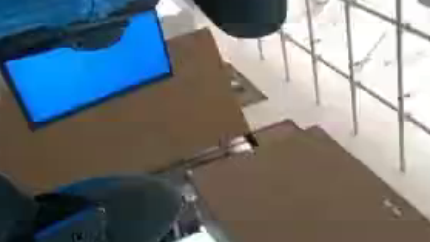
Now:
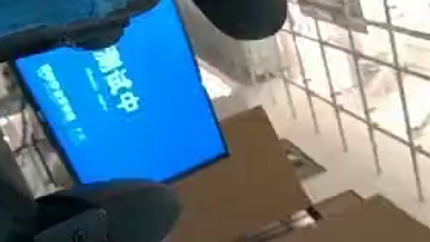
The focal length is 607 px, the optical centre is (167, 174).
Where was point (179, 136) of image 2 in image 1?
[123, 51]
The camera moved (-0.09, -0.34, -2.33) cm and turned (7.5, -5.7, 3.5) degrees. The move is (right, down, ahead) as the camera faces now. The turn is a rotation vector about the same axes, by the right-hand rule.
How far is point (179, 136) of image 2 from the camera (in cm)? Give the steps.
Match in image 1: (123, 51)
Lens distortion: small
Without the rotation = (123, 51) rotated by (-7.5, 5.7, -3.5) degrees = (179, 133)
Shift in y = 133 - 136 = -3 px, too small to triangulate
Estimated depth ≈ 137.9 cm
